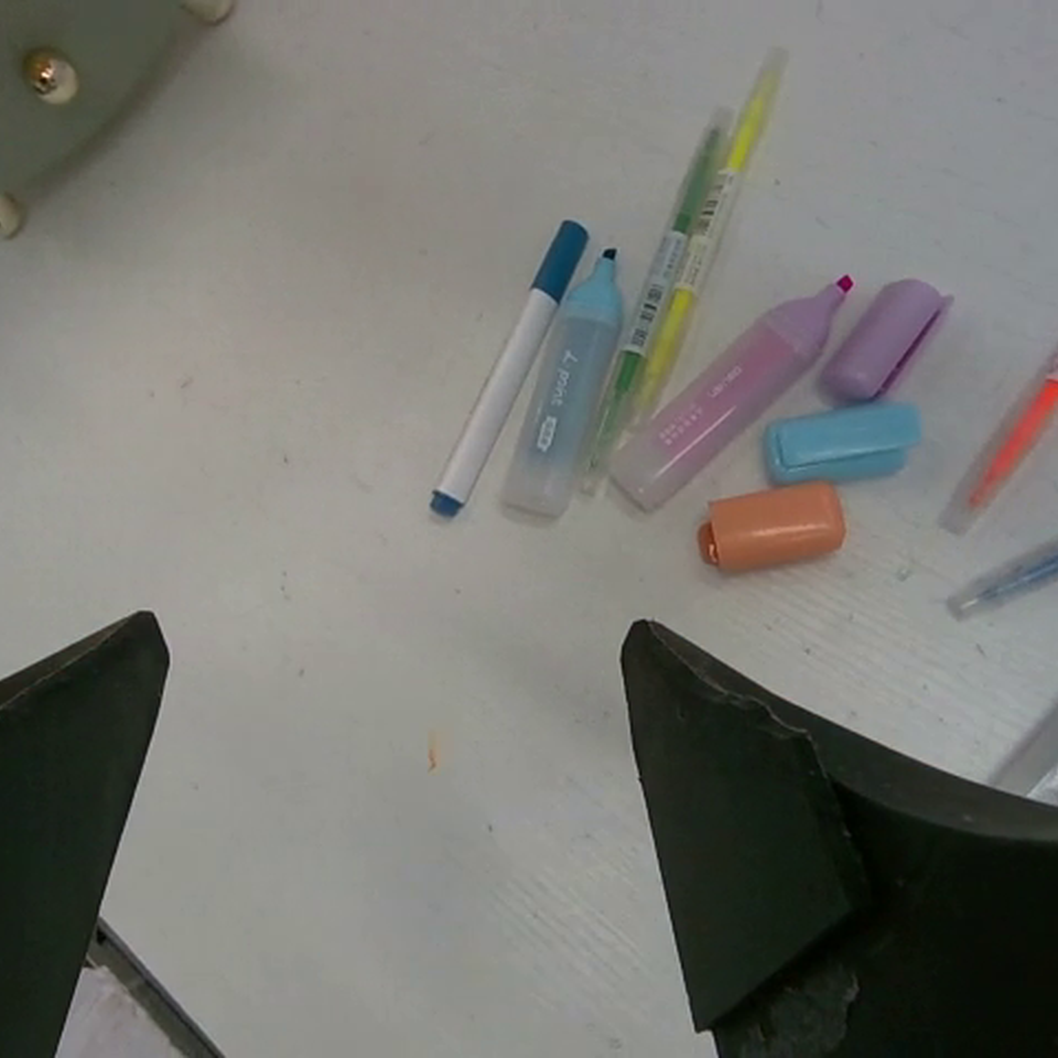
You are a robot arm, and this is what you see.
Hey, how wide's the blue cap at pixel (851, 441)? 2.2 cm.
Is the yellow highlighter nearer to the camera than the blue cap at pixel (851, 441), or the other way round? The blue cap.
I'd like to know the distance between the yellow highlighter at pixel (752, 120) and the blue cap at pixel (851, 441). 13.5 cm.
